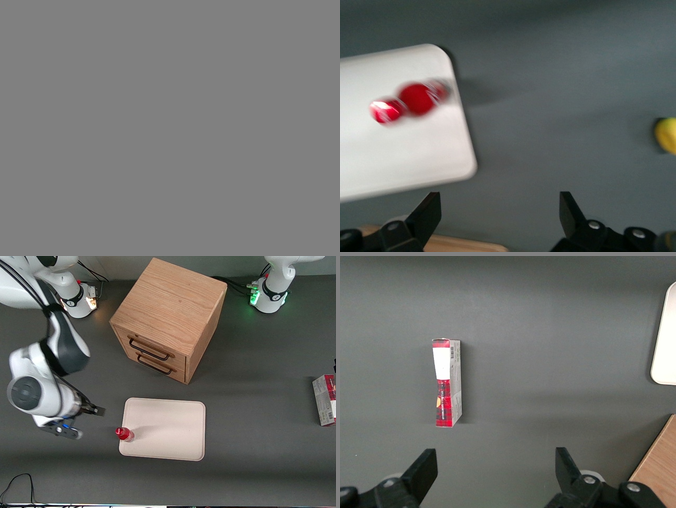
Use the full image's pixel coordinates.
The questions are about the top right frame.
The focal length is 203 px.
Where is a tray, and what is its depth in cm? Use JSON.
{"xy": [403, 153], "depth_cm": 40.2}
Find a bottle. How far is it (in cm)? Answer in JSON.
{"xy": [413, 100], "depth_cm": 25.4}
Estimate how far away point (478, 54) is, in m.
0.363
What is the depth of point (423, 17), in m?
0.340
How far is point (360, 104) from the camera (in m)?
0.370
